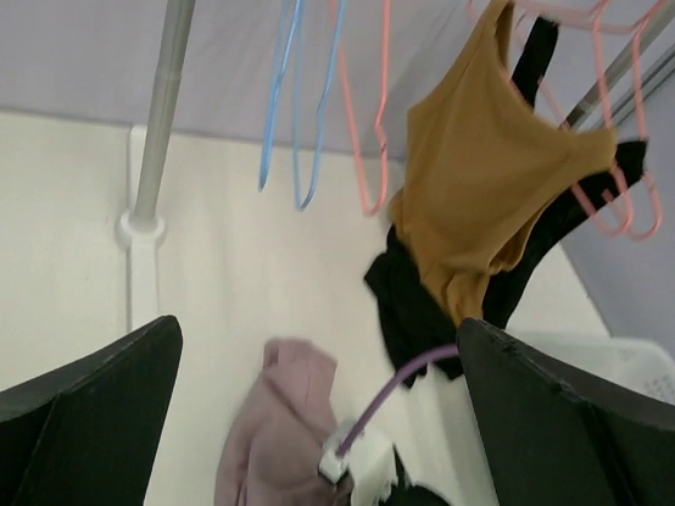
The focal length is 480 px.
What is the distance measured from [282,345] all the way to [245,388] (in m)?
0.074

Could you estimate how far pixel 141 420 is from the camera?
0.114 metres

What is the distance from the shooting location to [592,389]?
8.8 cm

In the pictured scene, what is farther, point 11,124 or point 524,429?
point 11,124

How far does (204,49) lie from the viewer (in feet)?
2.152

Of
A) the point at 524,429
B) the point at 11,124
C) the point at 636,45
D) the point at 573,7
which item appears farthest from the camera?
the point at 573,7

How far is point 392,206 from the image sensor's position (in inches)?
31.77

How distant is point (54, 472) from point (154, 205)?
0.543 metres

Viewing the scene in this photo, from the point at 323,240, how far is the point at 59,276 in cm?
36.3

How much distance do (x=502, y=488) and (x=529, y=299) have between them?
783 millimetres

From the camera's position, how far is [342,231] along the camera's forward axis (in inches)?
30.22

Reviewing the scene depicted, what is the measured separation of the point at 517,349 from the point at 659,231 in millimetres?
940

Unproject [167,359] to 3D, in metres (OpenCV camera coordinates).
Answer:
(-0.048, 0.030, 0.133)

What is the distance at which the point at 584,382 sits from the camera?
0.092m

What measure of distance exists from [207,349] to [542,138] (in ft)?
1.495

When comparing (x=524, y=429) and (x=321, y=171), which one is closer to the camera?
(x=524, y=429)

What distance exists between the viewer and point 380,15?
0.672 m

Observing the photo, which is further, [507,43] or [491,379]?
[507,43]

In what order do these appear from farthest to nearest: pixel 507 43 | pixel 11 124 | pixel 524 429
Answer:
pixel 11 124 > pixel 507 43 > pixel 524 429

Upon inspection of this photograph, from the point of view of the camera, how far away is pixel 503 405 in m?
0.113

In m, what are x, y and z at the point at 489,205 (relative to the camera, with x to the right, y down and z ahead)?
(0.192, -0.060, 0.607)

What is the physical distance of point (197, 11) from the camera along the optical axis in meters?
0.610

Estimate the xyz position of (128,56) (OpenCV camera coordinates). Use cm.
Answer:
(-28.4, -26.6, 64.1)
